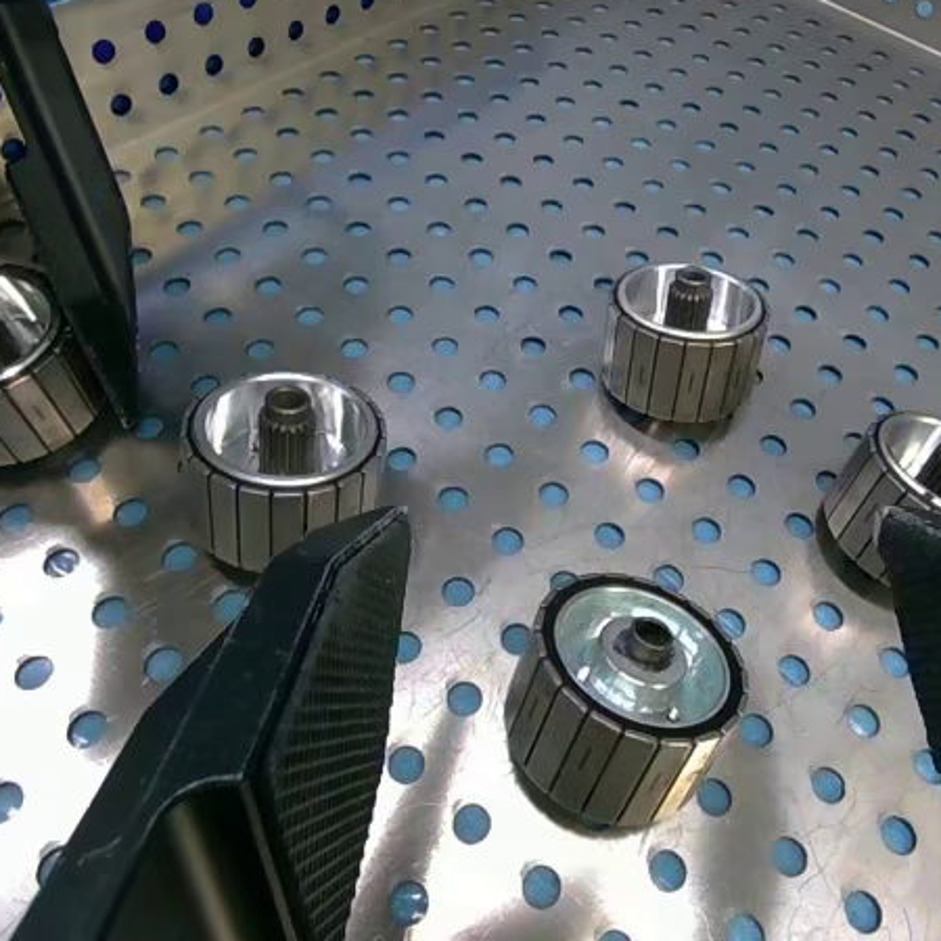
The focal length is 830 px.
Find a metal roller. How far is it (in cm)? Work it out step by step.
Position in the image: (626, 695)
Endpoints: (555, 803), (678, 596)
Size in the image = sqrt((678 - 555)^2 + (803 - 596)^2) = 241 px
Real size: about 3.9 cm
Distance from the camera = focal length * real size / size in the image = 830 * 3.9 / 241 = 13.4 cm
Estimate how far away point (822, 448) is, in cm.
19.8
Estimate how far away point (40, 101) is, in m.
0.138
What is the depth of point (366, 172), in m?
0.238
